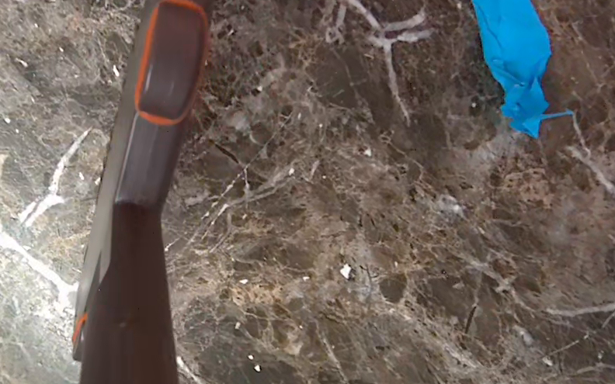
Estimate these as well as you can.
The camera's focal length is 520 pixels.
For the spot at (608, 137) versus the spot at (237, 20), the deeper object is the spot at (608, 137).
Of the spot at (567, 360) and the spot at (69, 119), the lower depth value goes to the spot at (69, 119).
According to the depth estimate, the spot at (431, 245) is 35 cm from the camera.
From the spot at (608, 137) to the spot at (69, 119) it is 31 cm.
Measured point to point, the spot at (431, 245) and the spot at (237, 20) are 17 cm apart.
